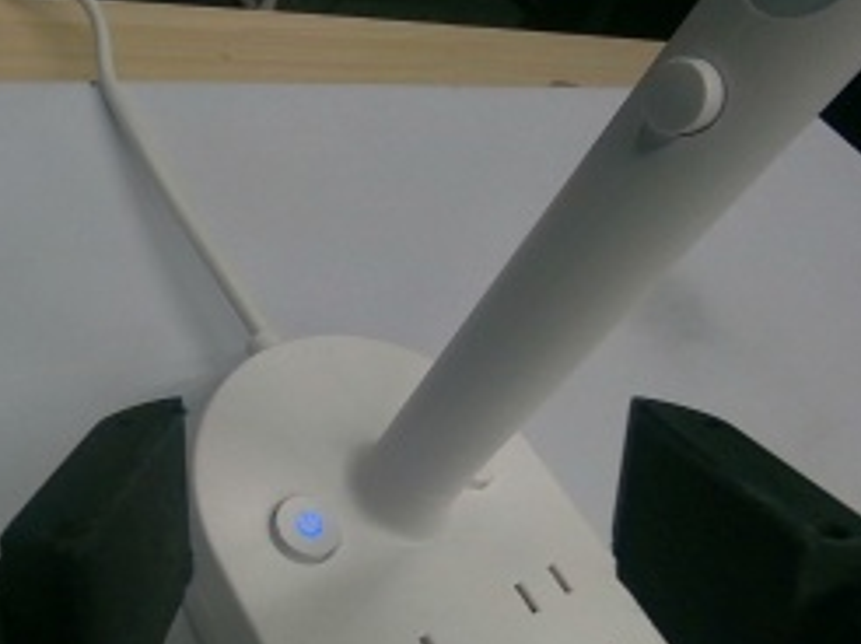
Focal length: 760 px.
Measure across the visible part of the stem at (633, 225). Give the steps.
Actual size ≈ 2.0 cm
Edges: (574, 169), (671, 261)
Apparent size = √((671 - 574)² + (261 - 169)²) = 134 px
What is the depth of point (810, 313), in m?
0.399
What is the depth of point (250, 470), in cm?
17.5
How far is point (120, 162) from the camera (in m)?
0.268
